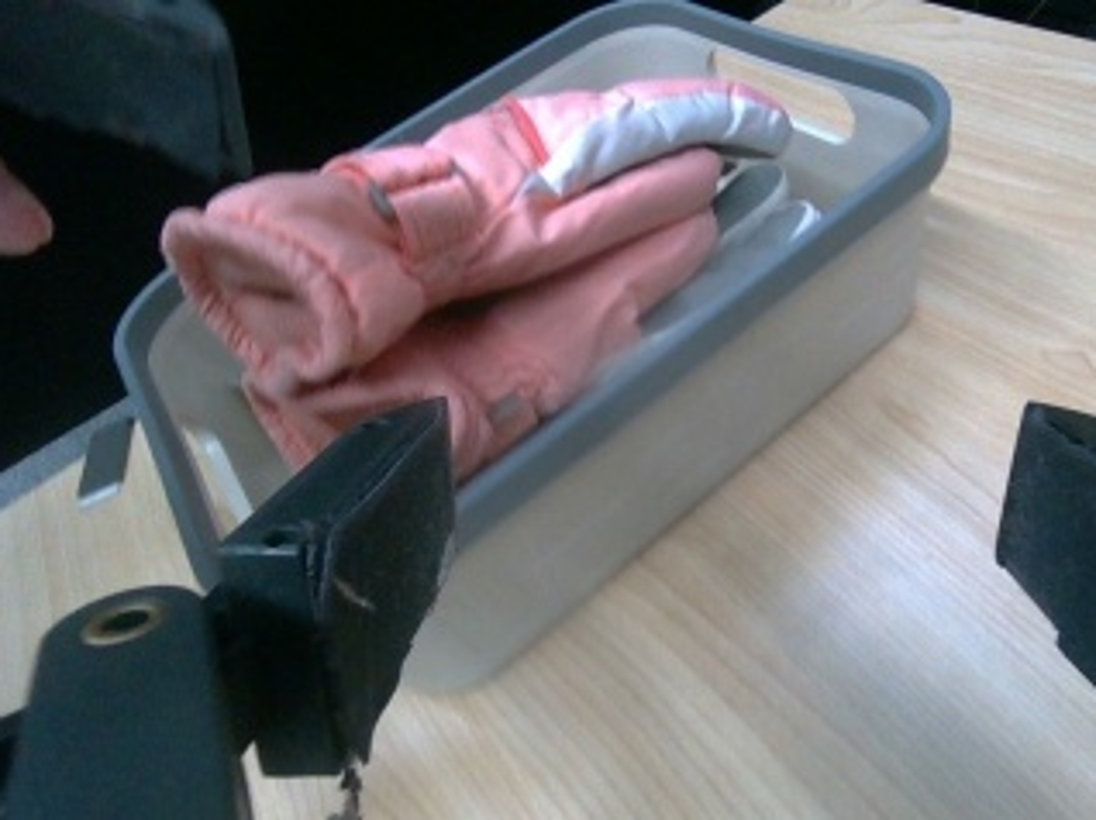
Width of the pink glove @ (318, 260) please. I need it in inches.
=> 1.9
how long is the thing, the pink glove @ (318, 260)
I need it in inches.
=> 7.1
